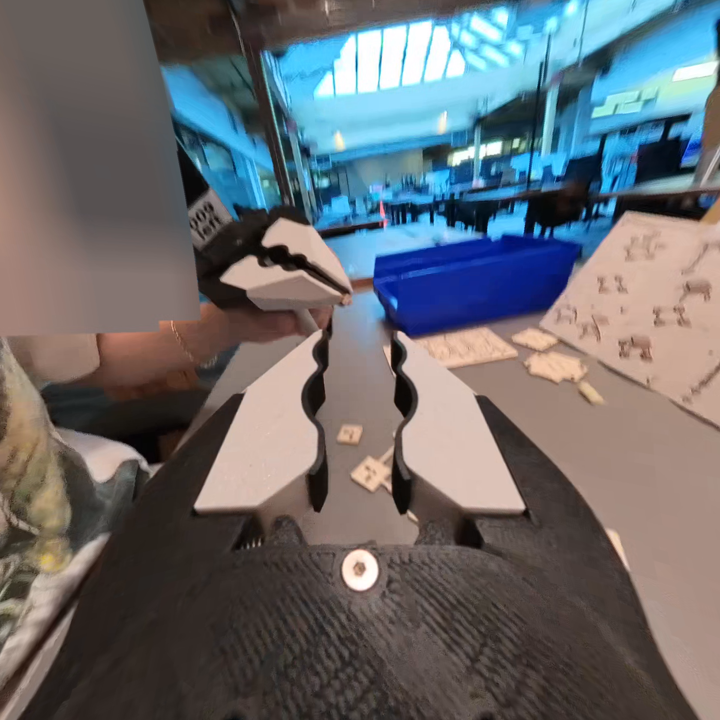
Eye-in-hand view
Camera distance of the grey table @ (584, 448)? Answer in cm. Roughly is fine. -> ~25 centimetres.
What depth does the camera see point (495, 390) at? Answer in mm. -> ~338 millimetres.
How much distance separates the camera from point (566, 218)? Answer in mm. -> ~3156 millimetres.
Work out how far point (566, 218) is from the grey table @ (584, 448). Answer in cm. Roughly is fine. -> ~384 centimetres.
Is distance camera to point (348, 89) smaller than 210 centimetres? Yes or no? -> No.
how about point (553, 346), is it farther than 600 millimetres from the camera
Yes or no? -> No.
